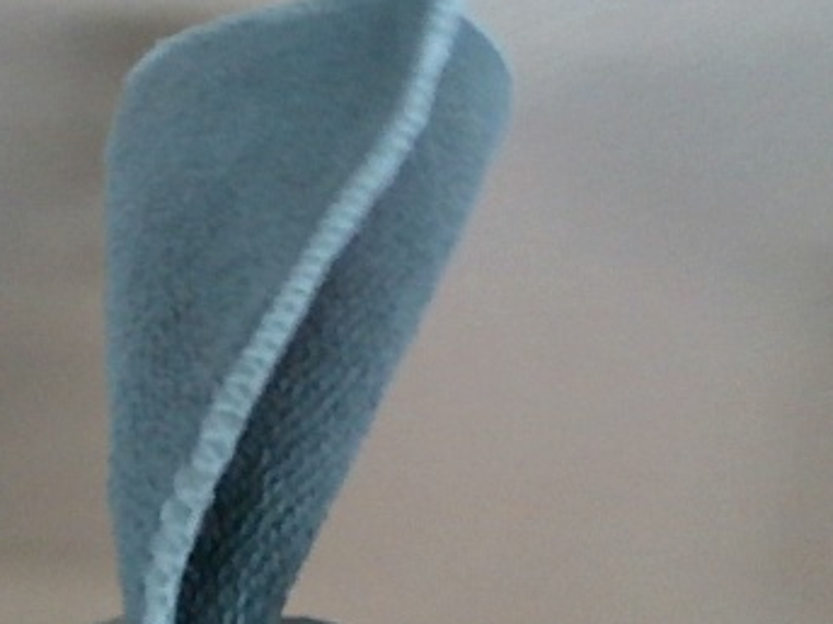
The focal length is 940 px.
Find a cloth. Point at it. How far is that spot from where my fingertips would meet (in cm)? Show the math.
Where the fingertips would meet: at (225, 572), depth ≈ 16.4 cm
Cloth: at (299, 148), depth ≈ 13.3 cm
Forward = object depth − fingertip depth = 13.3 − 16.4 = -3.1 cm
Right of the fingertips ≈ 1.3 cm
Down from the fingertips ≈ -7.1 cm
Distance = √(forward² + right² + down²) = √((-3.1)² + 1.3² + (-7.1)²) = 7.9 cm
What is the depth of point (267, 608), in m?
0.119
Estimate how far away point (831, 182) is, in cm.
42.0
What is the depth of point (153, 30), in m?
0.412
